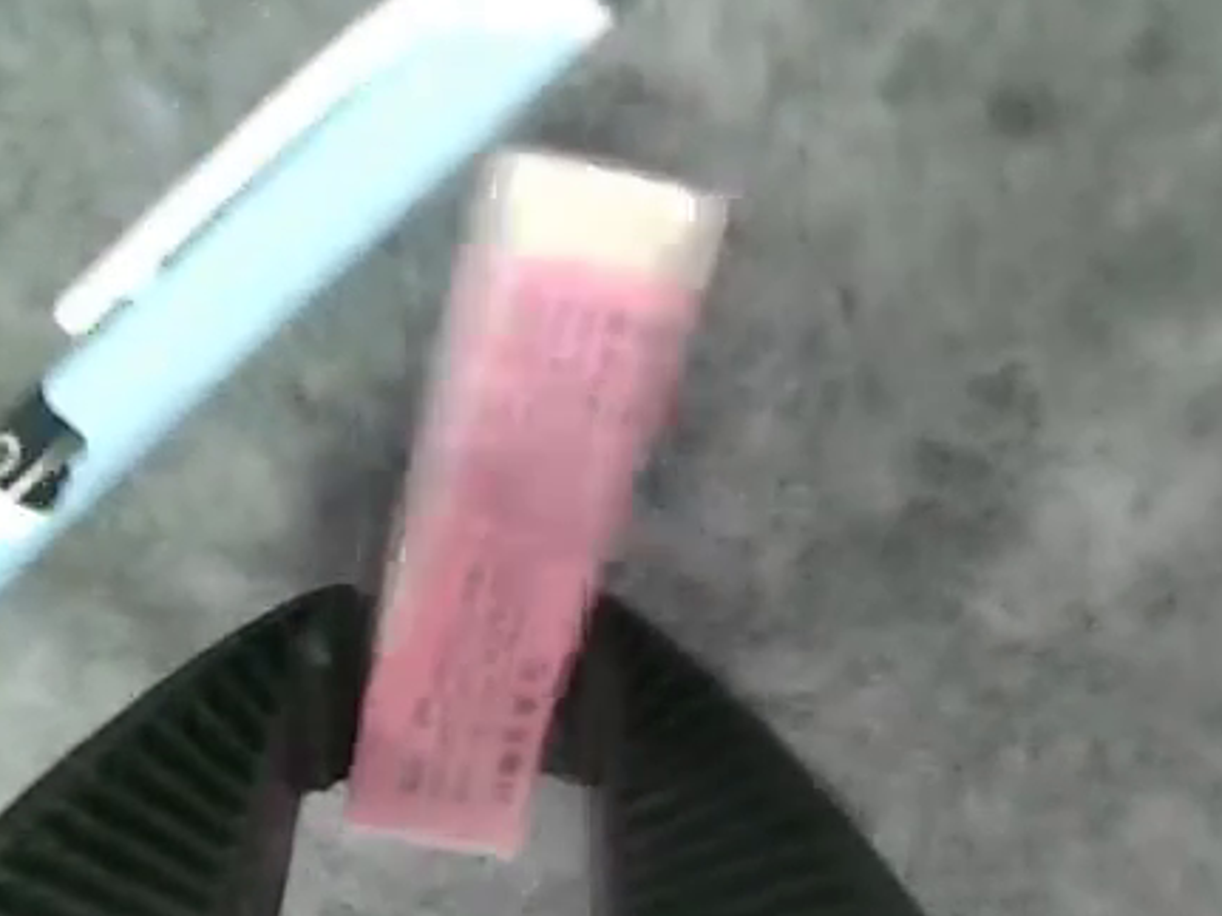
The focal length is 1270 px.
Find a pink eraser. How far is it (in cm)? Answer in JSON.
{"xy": [537, 455], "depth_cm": 10.2}
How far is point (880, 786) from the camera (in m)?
0.126
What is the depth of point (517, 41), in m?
0.100
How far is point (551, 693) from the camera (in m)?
0.108
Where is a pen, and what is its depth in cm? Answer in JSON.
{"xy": [168, 384], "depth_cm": 10.6}
